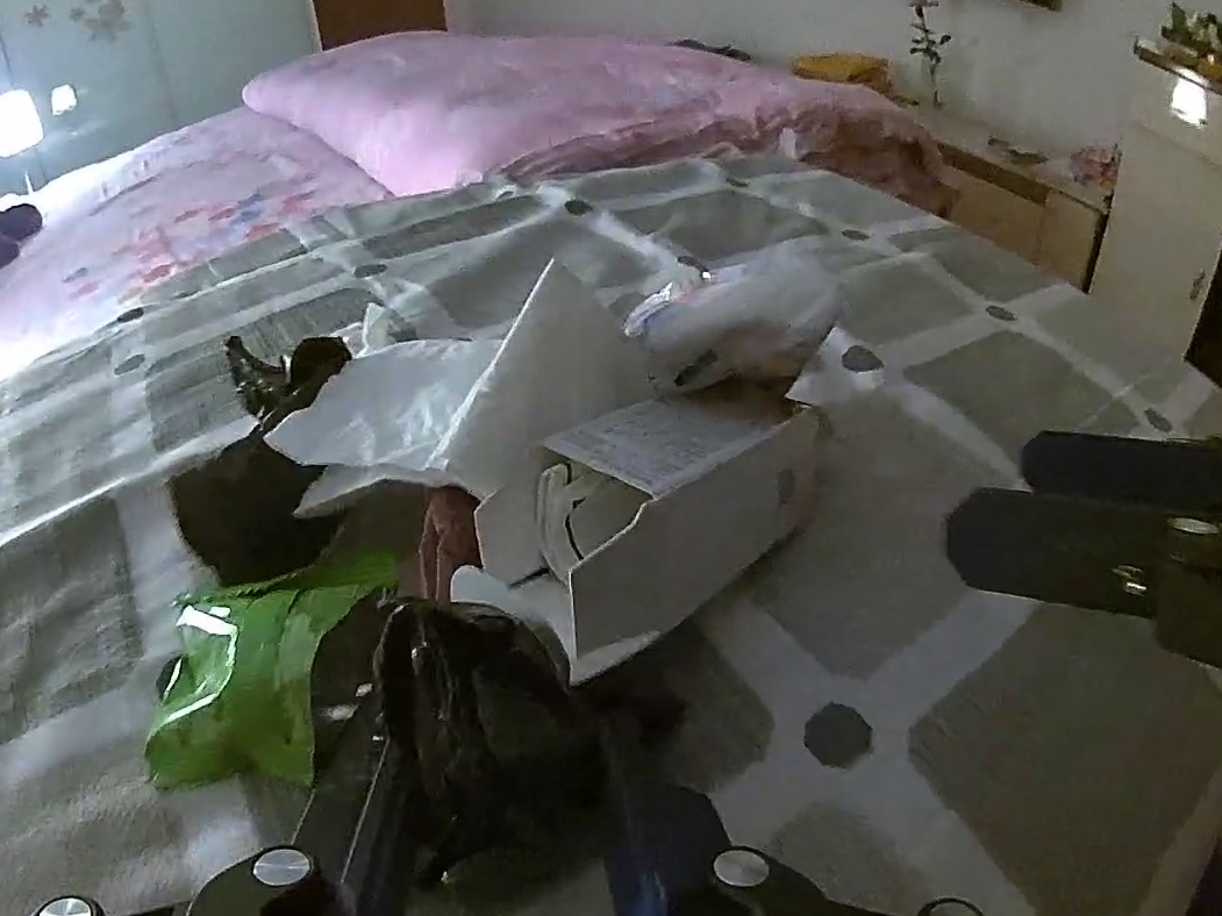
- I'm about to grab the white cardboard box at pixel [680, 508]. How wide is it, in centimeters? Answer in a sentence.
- A gripper closing on the white cardboard box at pixel [680, 508] needs an opening of about 4.9 centimeters.
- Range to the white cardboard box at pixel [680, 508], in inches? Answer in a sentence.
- The estimated depth of the white cardboard box at pixel [680, 508] from the camera is 5.6 inches.
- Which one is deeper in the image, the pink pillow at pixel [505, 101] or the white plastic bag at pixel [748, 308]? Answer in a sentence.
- Of the white plastic bag at pixel [748, 308] and the pink pillow at pixel [505, 101], the more remote from the camera is the pink pillow.
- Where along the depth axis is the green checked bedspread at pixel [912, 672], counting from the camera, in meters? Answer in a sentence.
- Seen from the camera, the green checked bedspread at pixel [912, 672] lies at a depth of 0.155 meters.
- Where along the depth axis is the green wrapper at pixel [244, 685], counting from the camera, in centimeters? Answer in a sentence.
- The distance from the camera to the green wrapper at pixel [244, 685] is 14.5 centimeters.
